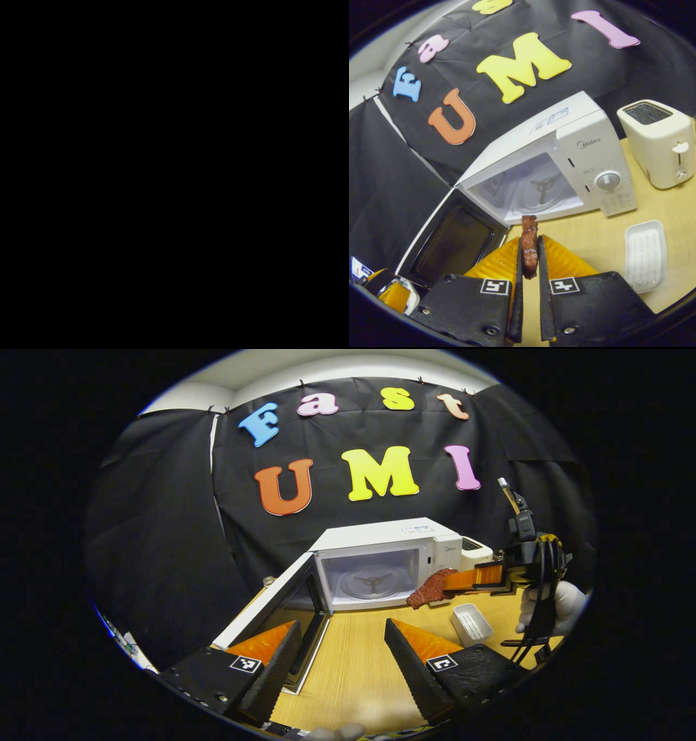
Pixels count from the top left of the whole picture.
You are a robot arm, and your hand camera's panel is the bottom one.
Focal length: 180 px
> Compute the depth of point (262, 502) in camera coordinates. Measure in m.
~0.746 m.
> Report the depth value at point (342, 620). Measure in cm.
~46.6 cm.
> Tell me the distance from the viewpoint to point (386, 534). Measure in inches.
~17.9 in.
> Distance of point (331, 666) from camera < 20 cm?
No.
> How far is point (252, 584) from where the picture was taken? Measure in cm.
~87.3 cm.
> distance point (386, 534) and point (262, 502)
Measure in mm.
~625 mm.
